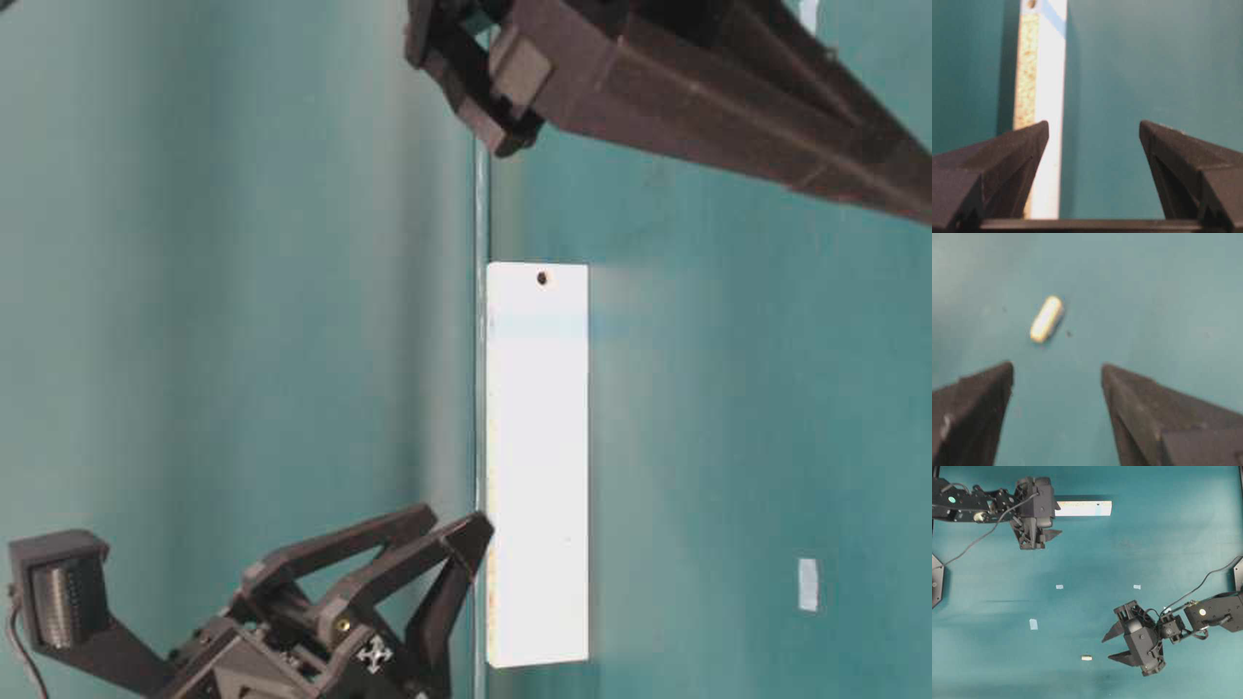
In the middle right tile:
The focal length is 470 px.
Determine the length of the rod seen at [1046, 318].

around 1.1 inches

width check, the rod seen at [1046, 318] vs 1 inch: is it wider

no

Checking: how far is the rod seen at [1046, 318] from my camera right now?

around 9.3 inches

